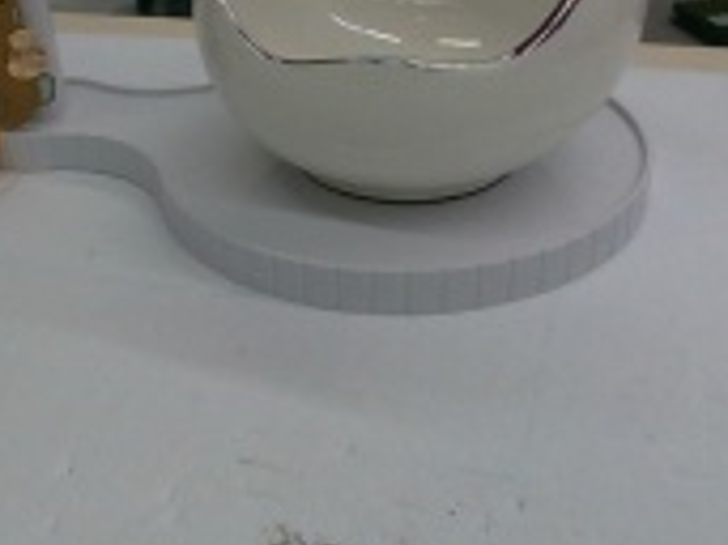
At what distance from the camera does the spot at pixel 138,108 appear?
About 36.2 cm from the camera.

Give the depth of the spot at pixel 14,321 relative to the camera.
Looks like 27.0 cm.

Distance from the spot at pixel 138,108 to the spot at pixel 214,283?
My estimate is 11.0 cm.

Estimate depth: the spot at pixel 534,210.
About 29.9 cm.

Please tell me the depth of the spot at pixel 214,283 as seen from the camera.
Roughly 28.8 cm from the viewpoint.

